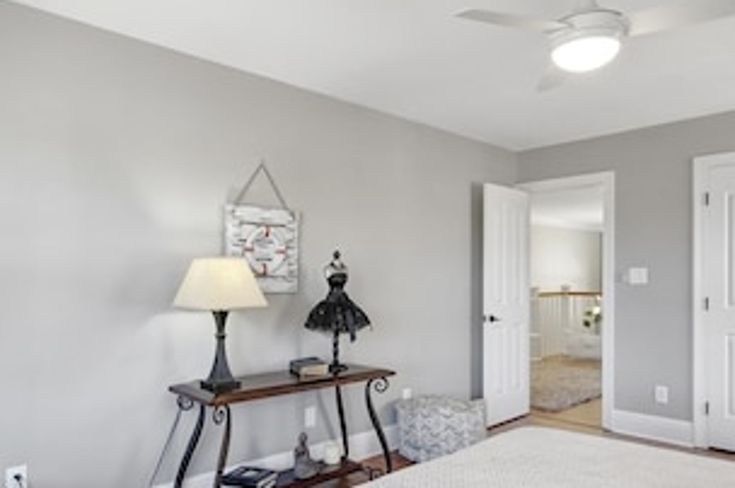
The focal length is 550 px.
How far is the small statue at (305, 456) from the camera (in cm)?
306.1
